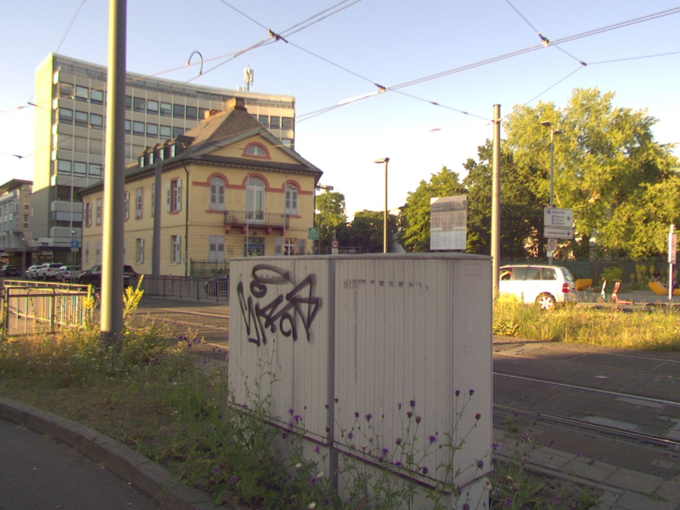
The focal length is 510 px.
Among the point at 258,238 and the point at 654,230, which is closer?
the point at 258,238

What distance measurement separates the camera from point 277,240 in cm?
3914

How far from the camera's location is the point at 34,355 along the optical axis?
7111 mm

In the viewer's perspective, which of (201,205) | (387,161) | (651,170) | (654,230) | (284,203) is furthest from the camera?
(651,170)

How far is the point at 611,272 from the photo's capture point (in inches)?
1474

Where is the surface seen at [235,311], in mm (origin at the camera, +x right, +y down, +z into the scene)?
(-3420, 1791, 16782)

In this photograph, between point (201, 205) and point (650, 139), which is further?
point (650, 139)

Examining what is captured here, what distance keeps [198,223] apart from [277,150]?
811 cm

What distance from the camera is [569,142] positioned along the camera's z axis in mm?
52613

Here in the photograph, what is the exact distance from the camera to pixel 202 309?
56.9 ft

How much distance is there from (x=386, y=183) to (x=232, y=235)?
24.0 metres

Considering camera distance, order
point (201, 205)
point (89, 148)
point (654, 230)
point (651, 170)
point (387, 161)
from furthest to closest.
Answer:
point (89, 148) → point (651, 170) → point (654, 230) → point (201, 205) → point (387, 161)

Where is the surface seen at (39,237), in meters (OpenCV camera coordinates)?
(-40.04, -2.27, 69.59)

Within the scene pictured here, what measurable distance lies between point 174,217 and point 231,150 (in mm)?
6486

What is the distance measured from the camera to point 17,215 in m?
80.5

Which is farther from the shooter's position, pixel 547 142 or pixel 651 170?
pixel 651 170

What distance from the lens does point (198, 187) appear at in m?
36.8

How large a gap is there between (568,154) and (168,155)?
3896 cm

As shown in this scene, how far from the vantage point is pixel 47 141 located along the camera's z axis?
6765 centimetres

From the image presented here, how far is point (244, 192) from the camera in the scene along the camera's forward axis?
3826cm

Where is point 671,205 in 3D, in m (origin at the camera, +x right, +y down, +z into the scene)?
(33.37, -4.84, 49.56)

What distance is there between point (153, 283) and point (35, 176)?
60.0 meters

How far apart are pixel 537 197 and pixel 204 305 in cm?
4644
